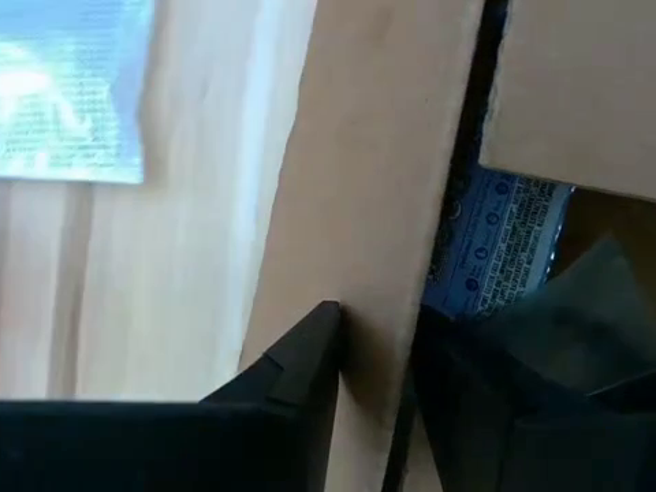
Prompt: I'd like the distance from the camera to the point at (202, 335). Report lengths in mm. No need to be exact. Say it as you would aloud.
Response: one hundred eighty-four millimetres

Prompt: Q: distance between the point at (462, 461) and the point at (403, 74)? Report lengths in mm. No need to be exact. Say it as you would aloud.
Response: eighty millimetres

Prompt: At what distance from the camera does the point at (514, 425) appear? Report lengths in mm. No need to be exact. Say it as you would aloud.
Response: fifty-six millimetres

Prompt: Ranking the point at (413, 114) and the point at (462, 461) by distance from the camera, which comes out farther?
Response: the point at (413, 114)

Prompt: In terms of depth, which comes first from the camera: the point at (151, 339) or the point at (403, 74)?
Response: the point at (403, 74)

